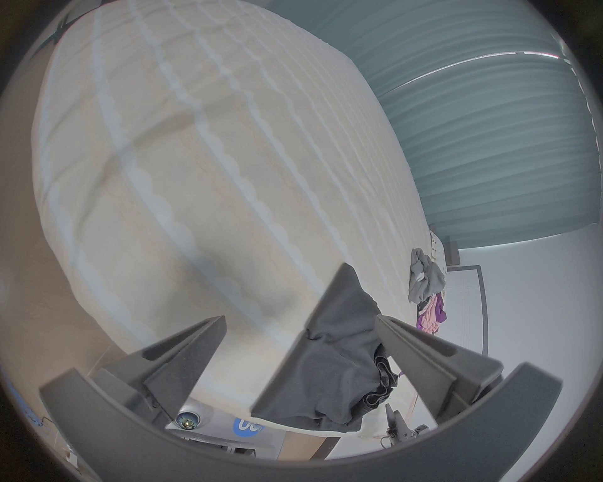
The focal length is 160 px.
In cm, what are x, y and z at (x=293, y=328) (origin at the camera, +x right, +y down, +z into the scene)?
(-0.9, 9.8, 17.1)

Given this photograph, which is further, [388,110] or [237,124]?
[388,110]

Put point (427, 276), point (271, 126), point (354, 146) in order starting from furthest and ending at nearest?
1. point (427, 276)
2. point (354, 146)
3. point (271, 126)

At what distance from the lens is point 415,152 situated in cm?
112.3

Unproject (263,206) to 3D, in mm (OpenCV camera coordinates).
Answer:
(-40, -36, 166)

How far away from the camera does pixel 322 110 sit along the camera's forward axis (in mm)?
275

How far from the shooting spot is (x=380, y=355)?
0.877ft

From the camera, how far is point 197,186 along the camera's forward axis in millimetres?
124

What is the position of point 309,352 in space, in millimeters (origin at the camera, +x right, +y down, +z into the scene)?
(10, 127, 164)

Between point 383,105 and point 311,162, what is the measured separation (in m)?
1.437

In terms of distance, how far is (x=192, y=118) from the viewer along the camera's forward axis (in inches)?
4.69

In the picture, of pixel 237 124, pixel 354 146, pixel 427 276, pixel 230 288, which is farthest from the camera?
pixel 427 276

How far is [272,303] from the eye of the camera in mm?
158

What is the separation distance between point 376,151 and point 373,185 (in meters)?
0.183

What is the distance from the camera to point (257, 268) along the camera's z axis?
15.4cm

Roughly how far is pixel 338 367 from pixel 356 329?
2.51 inches

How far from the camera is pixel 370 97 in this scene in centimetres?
70.3

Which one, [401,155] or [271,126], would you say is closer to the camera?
[271,126]

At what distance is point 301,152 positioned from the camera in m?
0.216

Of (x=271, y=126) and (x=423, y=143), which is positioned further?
(x=423, y=143)

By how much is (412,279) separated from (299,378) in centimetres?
53.4

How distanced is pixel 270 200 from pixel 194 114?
0.409 ft

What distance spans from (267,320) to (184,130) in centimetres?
20.3
